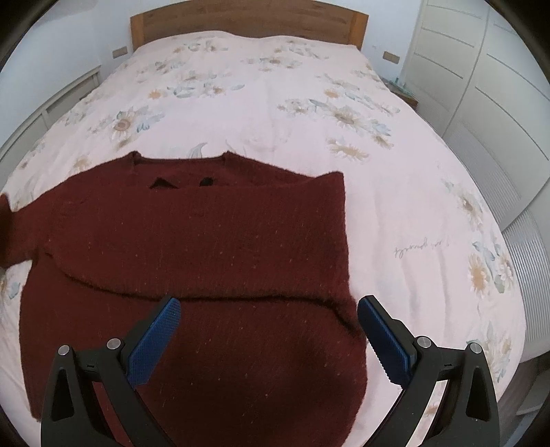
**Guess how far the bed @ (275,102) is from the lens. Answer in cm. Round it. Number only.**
47

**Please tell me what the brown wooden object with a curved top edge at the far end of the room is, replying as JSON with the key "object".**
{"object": "headboard"}

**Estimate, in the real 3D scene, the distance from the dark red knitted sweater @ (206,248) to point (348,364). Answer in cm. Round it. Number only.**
20

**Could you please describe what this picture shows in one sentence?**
A dark red long-sleeved top lies spread out on a bed with a pale floral cover, with two black and blue gripper fingers in the foreground and a wooden headboard at the far end.

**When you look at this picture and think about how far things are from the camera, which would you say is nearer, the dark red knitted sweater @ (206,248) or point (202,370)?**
point (202,370)

